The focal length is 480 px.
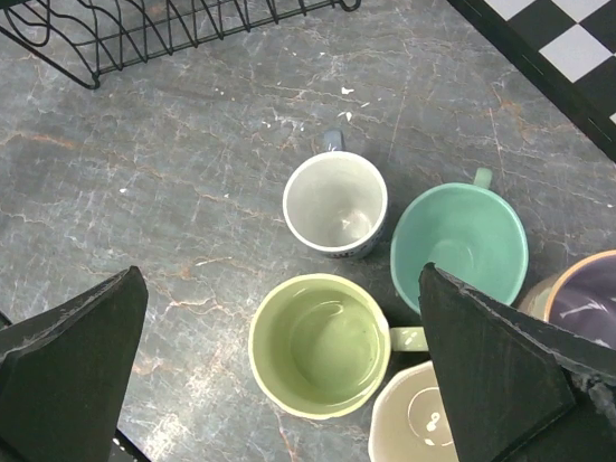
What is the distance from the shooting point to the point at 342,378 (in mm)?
367

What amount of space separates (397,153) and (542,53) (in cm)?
13.0

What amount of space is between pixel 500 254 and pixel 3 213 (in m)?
0.459

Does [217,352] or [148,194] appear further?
[148,194]

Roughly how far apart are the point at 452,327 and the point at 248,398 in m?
0.294

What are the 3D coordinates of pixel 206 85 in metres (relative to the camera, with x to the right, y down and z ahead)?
(-0.099, -0.141, 0.461)

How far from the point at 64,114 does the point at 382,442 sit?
43.7 centimetres

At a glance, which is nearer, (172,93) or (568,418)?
(568,418)

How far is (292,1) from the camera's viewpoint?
0.465 metres

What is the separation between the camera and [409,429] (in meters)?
0.261

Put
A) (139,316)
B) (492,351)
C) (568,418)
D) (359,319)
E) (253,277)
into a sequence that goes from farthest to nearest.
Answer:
(253,277) > (359,319) > (139,316) > (492,351) > (568,418)

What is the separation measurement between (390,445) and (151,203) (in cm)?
29.8

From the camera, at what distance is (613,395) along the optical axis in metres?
0.064

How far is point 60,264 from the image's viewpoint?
17.49 inches

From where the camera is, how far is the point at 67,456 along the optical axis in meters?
0.095

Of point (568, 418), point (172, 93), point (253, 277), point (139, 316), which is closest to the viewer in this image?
point (568, 418)

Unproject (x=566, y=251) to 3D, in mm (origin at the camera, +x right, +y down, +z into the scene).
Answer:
(192, 15, 367)

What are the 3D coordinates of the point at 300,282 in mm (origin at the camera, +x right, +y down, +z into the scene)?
(-5, 33, 309)

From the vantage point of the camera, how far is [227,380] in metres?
0.390

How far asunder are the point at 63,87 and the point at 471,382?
518 mm

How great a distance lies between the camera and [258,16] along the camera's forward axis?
0.467m

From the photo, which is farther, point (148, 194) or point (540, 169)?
point (148, 194)

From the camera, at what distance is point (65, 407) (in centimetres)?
9.4
